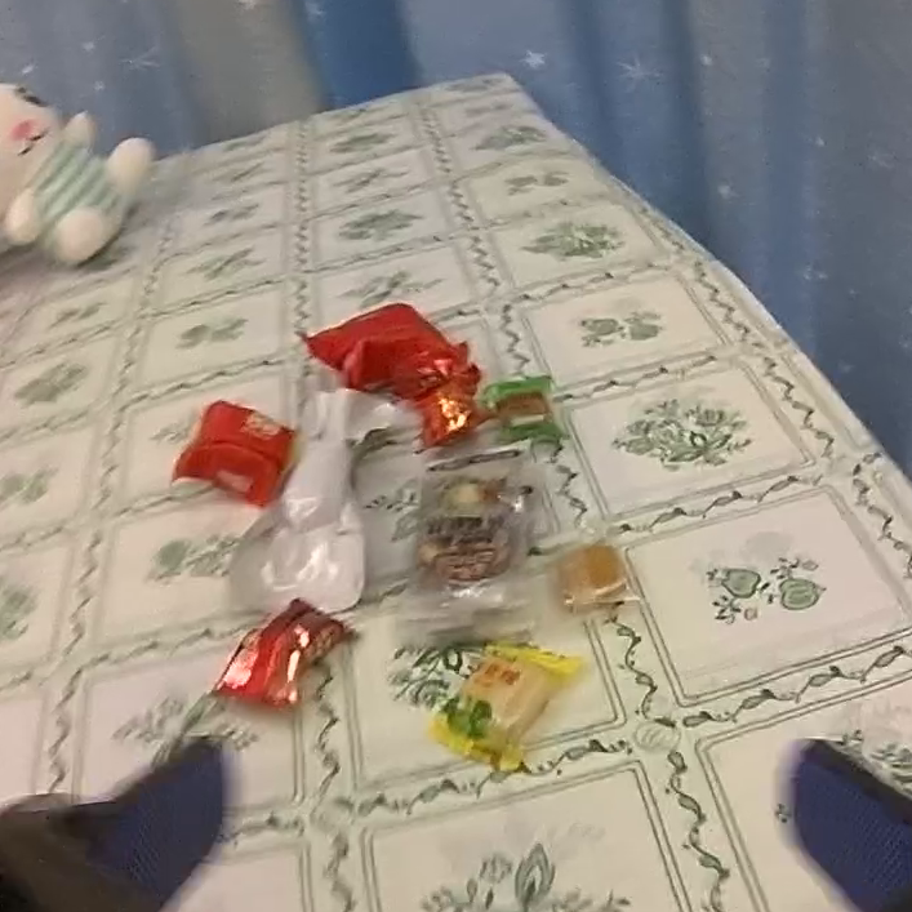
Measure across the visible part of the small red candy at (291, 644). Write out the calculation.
Real span ≈ 4.3 cm
Endpoints: (242, 705), (320, 610)
Apparent span = √((320 - 242)² + (705 - 610)²) = 123 px
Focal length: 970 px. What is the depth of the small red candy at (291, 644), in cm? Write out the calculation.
Depth = focal length × real span / apparent span = 970 × 4.3 / 123 = 33.9 cm
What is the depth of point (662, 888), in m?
0.25
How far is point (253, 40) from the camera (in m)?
0.73
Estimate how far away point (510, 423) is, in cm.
38.7
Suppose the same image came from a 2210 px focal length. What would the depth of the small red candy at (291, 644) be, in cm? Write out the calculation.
Depth = focal length × real span / apparent span = 2210 × 4.3 / 123 = 77.3 cm
